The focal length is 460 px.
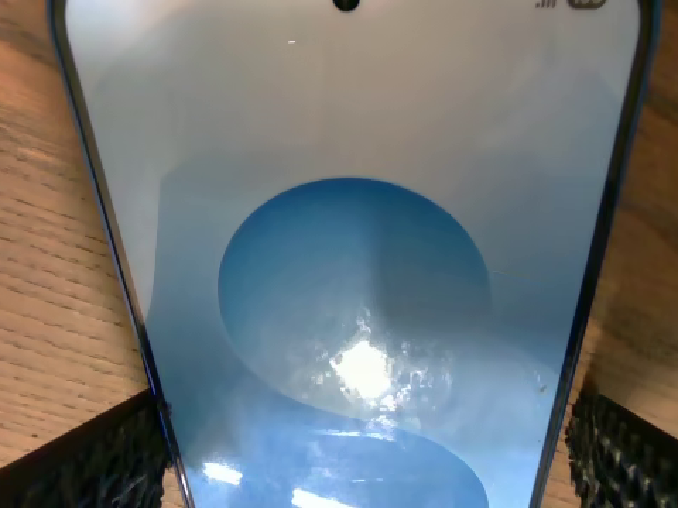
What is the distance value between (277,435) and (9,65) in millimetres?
74

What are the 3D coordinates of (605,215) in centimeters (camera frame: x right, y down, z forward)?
(3.9, -0.6, 6.4)

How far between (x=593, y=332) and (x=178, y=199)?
0.251 ft

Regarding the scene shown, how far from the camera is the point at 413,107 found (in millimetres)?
60

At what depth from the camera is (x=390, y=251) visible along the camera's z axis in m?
0.069

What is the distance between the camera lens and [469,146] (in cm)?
6.1

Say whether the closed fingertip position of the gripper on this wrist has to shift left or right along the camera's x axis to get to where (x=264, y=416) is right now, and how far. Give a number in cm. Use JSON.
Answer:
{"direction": "left", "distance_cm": 2.0}

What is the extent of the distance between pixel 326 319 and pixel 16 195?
2.22 inches

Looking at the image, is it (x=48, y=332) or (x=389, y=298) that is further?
(x=48, y=332)

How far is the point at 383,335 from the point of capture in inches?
2.99

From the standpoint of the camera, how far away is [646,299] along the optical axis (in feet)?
0.260

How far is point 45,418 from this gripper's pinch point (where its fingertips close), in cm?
7.1

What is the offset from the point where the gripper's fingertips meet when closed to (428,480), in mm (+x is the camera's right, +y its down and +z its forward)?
(11, 11, -5)

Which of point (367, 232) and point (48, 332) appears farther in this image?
point (48, 332)

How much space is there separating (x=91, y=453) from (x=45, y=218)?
1.57 inches

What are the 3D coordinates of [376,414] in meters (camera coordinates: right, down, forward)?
(0.007, 0.029, 0.083)

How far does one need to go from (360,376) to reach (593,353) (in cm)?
4.6

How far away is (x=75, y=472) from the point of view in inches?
2.74

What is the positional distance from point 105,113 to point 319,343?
1.82 inches

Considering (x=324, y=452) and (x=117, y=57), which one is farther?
(x=324, y=452)

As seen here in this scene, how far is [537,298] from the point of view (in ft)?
0.231

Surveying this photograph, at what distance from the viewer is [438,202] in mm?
65

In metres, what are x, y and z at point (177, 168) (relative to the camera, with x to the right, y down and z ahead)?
(-0.023, -0.012, 0.067)

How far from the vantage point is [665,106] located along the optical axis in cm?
6.5
